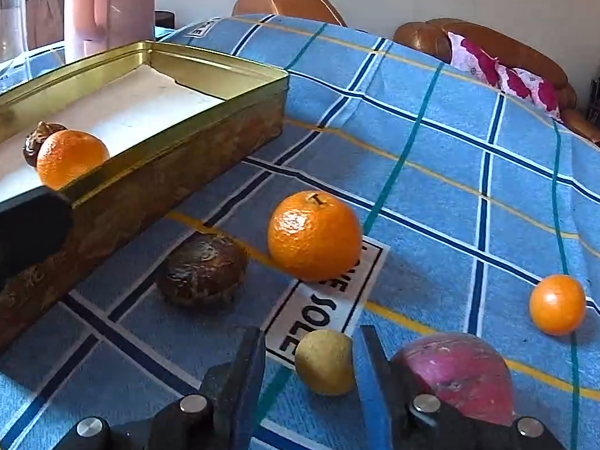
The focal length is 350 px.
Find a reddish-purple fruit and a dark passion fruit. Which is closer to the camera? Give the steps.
Reddish-purple fruit: pixel (460, 382), depth ≈ 9.6 cm
Dark passion fruit: pixel (201, 270), depth ≈ 13.7 cm
Comparison: 9.6 < 13.7
Closer: reddish-purple fruit
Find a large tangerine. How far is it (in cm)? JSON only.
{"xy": [315, 234], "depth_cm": 15.5}
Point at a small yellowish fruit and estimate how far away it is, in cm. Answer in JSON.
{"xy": [325, 363], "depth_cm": 12.2}
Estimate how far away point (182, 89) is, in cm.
31.3
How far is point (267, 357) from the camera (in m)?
0.143
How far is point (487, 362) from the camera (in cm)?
10.2
